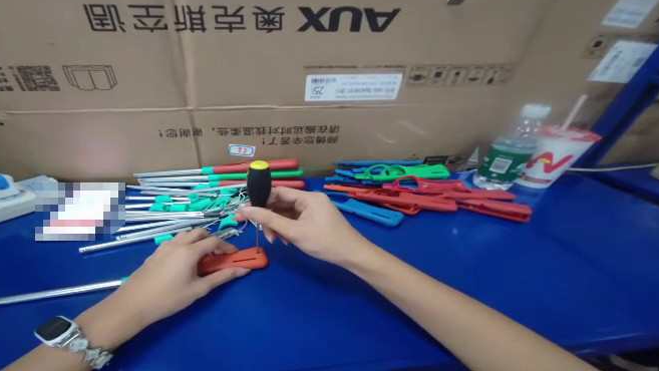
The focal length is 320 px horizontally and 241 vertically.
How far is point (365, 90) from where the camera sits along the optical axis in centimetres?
50.1

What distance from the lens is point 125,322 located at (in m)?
0.233

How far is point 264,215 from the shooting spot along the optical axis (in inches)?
11.92

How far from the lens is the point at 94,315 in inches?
9.23

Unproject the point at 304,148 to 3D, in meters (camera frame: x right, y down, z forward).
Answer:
(-0.046, -0.084, 0.547)

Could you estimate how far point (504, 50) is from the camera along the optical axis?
52.2 centimetres

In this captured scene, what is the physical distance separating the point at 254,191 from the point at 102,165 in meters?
0.341

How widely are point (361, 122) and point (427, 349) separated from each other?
1.333 feet

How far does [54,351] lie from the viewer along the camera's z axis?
0.199m

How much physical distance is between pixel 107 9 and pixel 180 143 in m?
0.232

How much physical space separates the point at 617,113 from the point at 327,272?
0.671 meters

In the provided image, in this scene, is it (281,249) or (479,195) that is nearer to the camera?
(281,249)

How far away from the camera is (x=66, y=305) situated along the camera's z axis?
31.2 cm

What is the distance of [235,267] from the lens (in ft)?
1.111

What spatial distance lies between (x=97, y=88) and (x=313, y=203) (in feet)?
1.183

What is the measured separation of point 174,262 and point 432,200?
1.254 ft

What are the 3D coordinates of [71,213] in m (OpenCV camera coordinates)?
(-0.361, 0.052, 0.396)

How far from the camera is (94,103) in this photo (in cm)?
39.9

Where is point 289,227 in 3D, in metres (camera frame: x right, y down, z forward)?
(-0.039, 0.051, 0.298)

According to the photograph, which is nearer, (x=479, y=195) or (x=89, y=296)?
(x=89, y=296)
